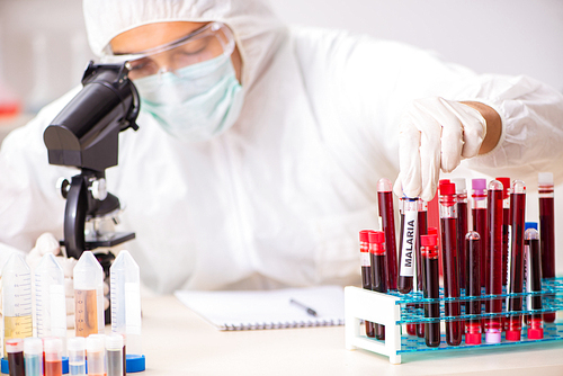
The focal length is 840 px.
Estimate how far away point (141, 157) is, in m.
1.224
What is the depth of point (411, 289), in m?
0.779
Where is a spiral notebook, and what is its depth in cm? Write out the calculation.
Pixel: (267, 306)
Opposite edges: (181, 302), (343, 306)
Size in the image = √((343 − 181)² + (306 − 302)²) = 162 px
Actual size ≈ 19.3 cm
Distance from the camera = focal length × actual size / size in the image = 840 × 19.3 / 162 = 100.1 cm
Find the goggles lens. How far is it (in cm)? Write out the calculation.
Pixel: (178, 52)
Opposite edges: (104, 62), (233, 37)
Size in the image = √((233 − 104)² + (62 − 37)²) = 131 px
Actual size ≈ 17.3 cm
Distance from the camera = focal length × actual size / size in the image = 840 × 17.3 / 131 = 110.9 cm
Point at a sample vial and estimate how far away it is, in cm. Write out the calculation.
Pixel: (126, 301)
Opposite edges: (122, 251), (131, 355)
Size in the image = √((131 − 122)² + (355 − 251)²) = 104 px
Actual size ≈ 9.3 cm
Distance from the camera = focal length × actual size / size in the image = 840 × 9.3 / 104 = 75.1 cm
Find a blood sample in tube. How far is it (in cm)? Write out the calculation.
Pixel: (494, 262)
Opposite edges: (493, 342), (496, 180)
Size in the image = √((496 − 493)² + (342 − 180)²) = 162 px
Actual size ≈ 15.1 cm
Distance from the camera = focal length × actual size / size in the image = 840 × 15.1 / 162 = 78.3 cm
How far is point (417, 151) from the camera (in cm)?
79.8
